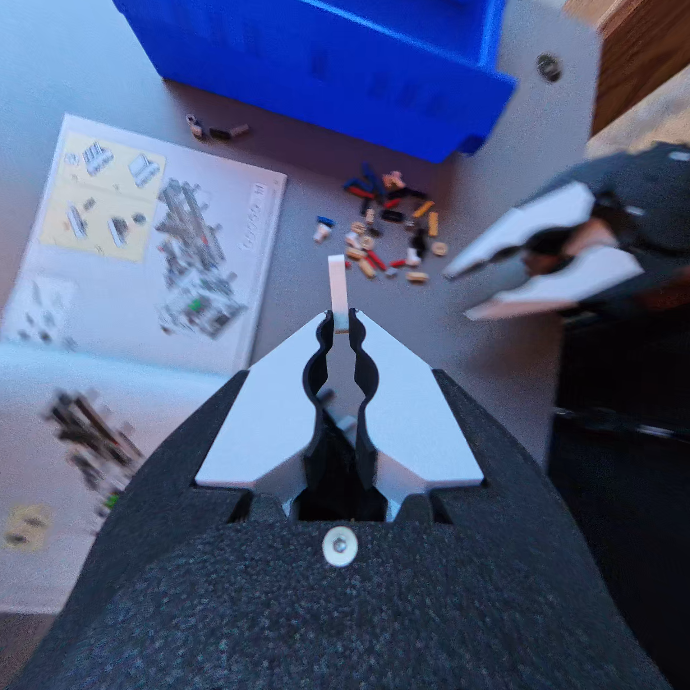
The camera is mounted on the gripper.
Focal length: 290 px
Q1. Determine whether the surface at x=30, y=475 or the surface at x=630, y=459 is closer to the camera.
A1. The surface at x=30, y=475

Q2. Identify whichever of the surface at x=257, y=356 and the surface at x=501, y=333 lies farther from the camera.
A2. The surface at x=501, y=333

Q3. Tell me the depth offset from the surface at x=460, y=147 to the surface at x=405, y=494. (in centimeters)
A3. -19.6 cm

